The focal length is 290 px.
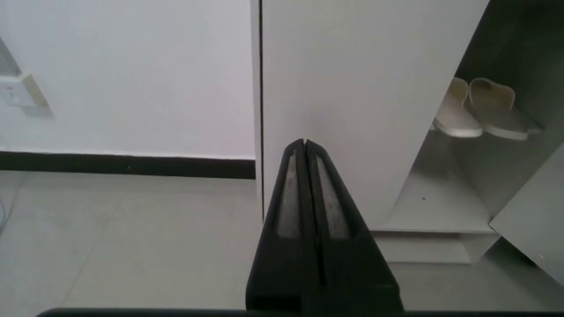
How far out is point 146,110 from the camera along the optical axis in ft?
2.109

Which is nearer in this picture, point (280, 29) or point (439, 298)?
point (280, 29)

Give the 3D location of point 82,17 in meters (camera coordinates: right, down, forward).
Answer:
(-0.358, -0.263, 0.520)

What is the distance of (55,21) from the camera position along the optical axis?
1.726 feet

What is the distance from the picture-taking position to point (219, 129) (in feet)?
2.207

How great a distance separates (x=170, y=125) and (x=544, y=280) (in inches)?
34.94

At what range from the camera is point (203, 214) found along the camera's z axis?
68.9 centimetres

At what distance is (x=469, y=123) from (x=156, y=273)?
63.1cm

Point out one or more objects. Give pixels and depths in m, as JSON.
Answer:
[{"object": "white slippers", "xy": [481, 107], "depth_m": 0.466}]

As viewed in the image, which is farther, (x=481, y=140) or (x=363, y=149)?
(x=481, y=140)

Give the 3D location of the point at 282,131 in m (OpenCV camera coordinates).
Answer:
(0.003, -0.040, 0.377)

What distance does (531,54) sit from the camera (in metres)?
0.475

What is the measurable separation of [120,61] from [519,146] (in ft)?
2.479

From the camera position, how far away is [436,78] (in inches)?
13.09

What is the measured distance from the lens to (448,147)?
68.1cm

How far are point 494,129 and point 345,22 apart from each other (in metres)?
0.301

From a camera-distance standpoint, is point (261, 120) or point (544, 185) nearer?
point (261, 120)

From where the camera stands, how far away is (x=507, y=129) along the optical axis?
1.370 feet
